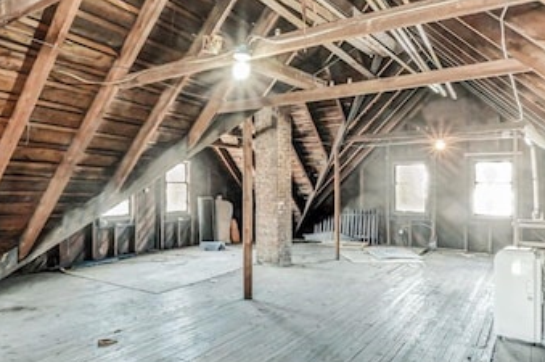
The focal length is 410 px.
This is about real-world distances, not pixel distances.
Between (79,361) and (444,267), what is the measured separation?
6741 mm

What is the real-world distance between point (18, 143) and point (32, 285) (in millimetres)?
3119

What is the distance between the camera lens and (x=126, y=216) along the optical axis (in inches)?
347

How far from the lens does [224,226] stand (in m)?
11.0

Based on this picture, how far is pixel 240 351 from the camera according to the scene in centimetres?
380

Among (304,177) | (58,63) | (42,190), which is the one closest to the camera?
(58,63)

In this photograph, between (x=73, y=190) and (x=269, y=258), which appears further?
(x=269, y=258)

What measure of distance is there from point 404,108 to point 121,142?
7152mm

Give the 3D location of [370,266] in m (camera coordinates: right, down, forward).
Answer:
(1.84, 1.65, 8.10)

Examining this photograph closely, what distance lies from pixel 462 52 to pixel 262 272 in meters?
4.59

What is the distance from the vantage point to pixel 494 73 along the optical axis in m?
3.66

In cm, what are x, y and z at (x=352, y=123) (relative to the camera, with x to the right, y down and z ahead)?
(165, -122, 891)

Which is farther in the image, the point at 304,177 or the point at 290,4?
the point at 304,177

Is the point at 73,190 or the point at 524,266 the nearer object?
the point at 524,266

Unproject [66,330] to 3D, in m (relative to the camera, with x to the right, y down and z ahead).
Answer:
(-2.19, 1.58, 4.17)

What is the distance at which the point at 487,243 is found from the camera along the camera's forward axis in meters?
9.90

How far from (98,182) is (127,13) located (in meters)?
2.48

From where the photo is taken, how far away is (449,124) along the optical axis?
10.3 metres

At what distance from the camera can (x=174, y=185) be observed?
33.0ft

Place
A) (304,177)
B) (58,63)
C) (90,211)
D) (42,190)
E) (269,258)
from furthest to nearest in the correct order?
(304,177) > (269,258) > (90,211) > (42,190) > (58,63)

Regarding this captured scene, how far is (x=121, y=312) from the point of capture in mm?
4816

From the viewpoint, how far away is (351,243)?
10913mm

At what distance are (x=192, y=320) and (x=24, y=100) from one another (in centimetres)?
286
